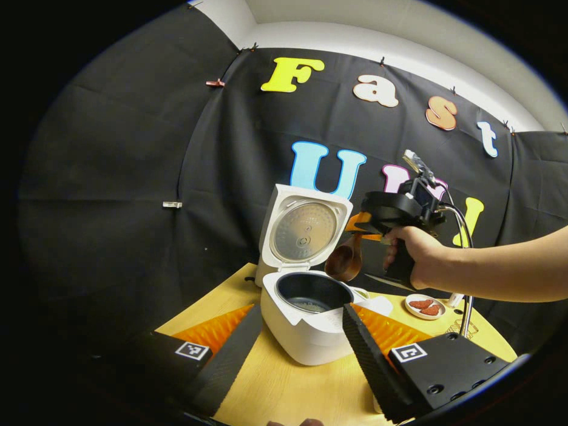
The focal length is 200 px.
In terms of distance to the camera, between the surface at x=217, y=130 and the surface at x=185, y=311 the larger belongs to the surface at x=217, y=130.
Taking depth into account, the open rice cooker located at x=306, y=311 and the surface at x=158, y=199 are 30 inches apart.
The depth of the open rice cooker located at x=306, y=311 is 14 inches.
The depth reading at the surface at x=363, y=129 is 29 inches.
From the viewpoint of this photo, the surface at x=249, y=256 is 34 inches away.
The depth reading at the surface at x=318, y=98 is 30 inches.
